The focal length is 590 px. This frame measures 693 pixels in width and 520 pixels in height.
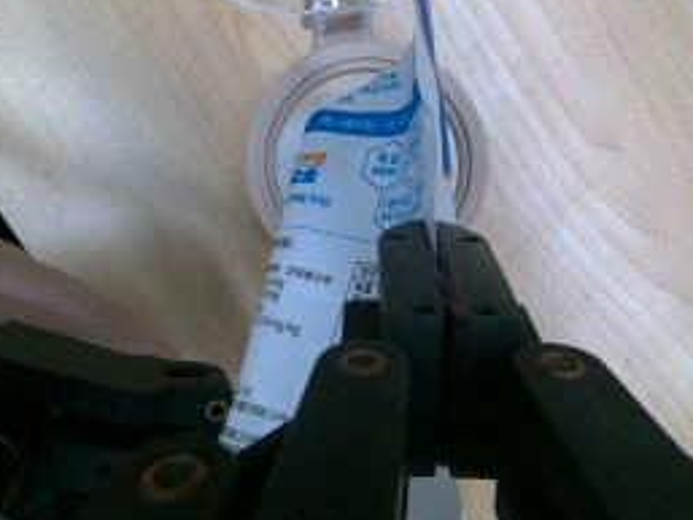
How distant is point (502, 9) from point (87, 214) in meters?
0.22

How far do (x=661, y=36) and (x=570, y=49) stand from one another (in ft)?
0.16

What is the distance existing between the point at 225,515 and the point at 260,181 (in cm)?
14.1

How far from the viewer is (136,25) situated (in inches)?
10.66

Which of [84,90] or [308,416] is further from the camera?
[84,90]

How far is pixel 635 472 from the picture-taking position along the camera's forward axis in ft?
0.18

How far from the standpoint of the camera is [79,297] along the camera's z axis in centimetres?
16.5

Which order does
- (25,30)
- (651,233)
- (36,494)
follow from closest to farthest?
(36,494), (25,30), (651,233)

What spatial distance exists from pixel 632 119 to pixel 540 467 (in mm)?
270

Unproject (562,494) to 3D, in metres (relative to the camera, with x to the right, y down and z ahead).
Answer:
(0.023, 0.024, 0.060)

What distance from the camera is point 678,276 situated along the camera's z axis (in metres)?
0.29

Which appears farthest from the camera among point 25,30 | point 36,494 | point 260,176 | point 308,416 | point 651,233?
point 651,233

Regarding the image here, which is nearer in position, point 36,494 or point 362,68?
point 36,494

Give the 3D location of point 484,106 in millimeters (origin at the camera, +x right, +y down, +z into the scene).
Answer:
(68, -75, 283)

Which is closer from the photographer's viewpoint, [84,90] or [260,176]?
[260,176]

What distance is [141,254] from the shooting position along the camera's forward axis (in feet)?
0.91

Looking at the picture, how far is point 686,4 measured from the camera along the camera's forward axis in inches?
11.25

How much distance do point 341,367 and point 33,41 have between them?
0.870 feet

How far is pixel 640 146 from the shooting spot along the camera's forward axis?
289mm

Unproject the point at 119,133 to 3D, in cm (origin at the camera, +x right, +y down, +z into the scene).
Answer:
(-10.3, -5.8, 27.3)

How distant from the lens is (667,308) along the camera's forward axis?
294 millimetres

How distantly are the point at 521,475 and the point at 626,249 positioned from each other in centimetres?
25.1

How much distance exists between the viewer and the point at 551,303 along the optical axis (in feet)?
0.95
